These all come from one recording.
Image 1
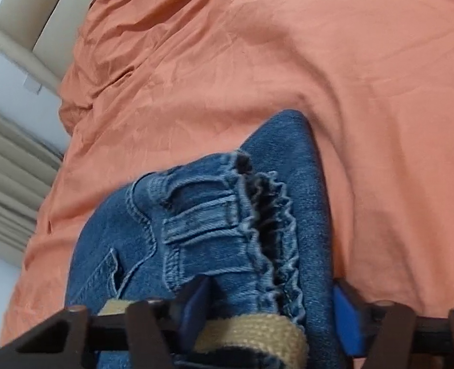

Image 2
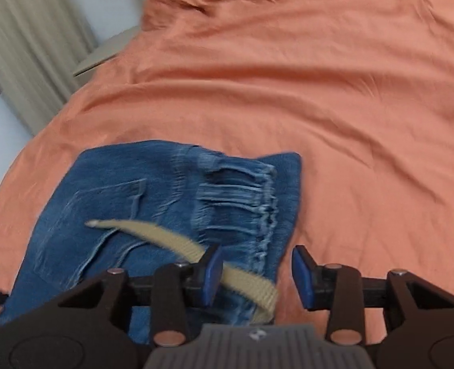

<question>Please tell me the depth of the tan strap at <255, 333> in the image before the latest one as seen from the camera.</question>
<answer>around 4.4in</answer>
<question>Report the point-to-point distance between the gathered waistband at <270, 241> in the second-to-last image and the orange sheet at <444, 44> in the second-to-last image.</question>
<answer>around 4.8in</answer>
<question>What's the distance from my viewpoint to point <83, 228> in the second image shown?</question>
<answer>around 11.4in</answer>
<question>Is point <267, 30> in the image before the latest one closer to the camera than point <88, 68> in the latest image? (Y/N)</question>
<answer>Y</answer>
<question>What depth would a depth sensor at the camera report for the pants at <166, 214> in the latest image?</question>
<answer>around 9.5in</answer>
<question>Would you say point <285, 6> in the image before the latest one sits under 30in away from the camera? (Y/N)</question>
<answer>Y</answer>
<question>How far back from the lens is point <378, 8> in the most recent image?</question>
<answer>around 16.2in</answer>
